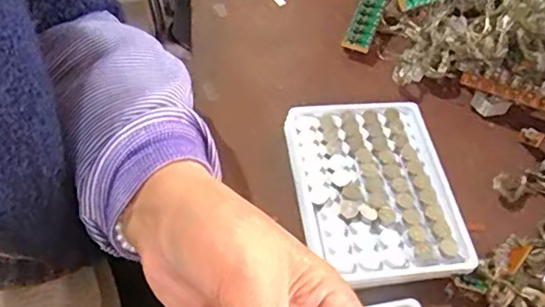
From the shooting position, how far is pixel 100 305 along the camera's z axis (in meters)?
0.412

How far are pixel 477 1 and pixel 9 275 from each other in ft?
1.259

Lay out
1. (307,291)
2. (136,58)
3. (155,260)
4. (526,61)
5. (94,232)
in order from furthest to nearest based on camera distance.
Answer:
(526,61), (136,58), (94,232), (155,260), (307,291)

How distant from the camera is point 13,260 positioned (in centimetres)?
29.3

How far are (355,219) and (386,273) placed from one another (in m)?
0.037

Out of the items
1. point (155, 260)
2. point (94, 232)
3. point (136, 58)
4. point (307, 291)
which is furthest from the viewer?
point (136, 58)

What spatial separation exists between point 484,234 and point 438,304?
0.060m

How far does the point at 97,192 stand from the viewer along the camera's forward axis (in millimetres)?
282

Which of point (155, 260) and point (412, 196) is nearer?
point (155, 260)

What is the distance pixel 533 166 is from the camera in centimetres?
39.3

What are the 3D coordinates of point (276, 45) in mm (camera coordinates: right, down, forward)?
(3, -91, 460)

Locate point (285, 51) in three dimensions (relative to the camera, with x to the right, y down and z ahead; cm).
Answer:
(1.0, -8.5, 45.6)

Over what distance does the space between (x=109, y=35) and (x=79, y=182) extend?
101 millimetres

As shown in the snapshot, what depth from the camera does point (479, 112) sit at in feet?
1.385

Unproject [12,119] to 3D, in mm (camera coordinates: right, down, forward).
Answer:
(-120, -16, 253)

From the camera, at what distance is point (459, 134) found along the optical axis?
0.419 m

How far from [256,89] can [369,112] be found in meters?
0.093

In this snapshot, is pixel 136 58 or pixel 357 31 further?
pixel 357 31

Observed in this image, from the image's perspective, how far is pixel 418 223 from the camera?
338 millimetres

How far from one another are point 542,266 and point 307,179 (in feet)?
0.504

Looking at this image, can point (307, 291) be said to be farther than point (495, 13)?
No

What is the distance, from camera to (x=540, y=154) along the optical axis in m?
0.400

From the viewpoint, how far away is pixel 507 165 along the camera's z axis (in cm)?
39.5
